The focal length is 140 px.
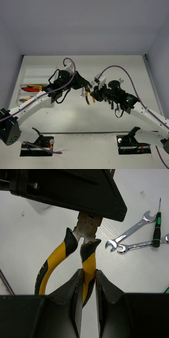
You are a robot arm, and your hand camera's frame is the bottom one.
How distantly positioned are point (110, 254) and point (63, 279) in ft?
0.436

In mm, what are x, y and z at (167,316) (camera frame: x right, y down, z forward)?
(18, 14, 30)

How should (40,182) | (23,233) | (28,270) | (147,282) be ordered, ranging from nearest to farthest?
1. (40,182)
2. (147,282)
3. (28,270)
4. (23,233)

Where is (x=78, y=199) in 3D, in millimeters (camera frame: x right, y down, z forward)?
(-5, -41, 105)

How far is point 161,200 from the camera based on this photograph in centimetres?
36.3

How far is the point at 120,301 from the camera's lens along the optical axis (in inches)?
1.45

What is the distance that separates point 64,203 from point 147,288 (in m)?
0.283

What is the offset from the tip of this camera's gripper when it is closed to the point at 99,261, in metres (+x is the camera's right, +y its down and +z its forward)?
(0.032, -0.001, 0.195)

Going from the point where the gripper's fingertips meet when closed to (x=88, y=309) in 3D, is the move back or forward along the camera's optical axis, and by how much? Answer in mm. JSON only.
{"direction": "forward", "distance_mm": 168}

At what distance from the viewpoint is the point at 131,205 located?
37.3 centimetres

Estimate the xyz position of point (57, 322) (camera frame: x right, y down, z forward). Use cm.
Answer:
(-1.0, 2.5, 5.2)

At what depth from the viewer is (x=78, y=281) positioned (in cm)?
10.4

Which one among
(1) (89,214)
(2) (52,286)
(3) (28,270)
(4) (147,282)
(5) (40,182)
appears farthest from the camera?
(3) (28,270)

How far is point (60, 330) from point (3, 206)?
1.621 feet

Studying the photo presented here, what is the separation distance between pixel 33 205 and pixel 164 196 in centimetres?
37.6

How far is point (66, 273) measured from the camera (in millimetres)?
349

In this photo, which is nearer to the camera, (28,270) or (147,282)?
(147,282)

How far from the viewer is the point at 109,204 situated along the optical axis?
110mm

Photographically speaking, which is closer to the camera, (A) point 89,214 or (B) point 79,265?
(A) point 89,214

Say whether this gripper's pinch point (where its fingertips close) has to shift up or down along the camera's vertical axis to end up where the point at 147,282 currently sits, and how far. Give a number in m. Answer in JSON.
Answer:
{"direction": "down", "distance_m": 0.046}

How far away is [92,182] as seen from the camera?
101 mm

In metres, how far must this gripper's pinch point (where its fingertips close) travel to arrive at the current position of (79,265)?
0.202

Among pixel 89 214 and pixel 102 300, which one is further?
pixel 89 214

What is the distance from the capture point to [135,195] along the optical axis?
0.380m

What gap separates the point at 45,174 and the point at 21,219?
365 millimetres

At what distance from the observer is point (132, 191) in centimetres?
38.5

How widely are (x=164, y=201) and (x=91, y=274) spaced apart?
0.341m
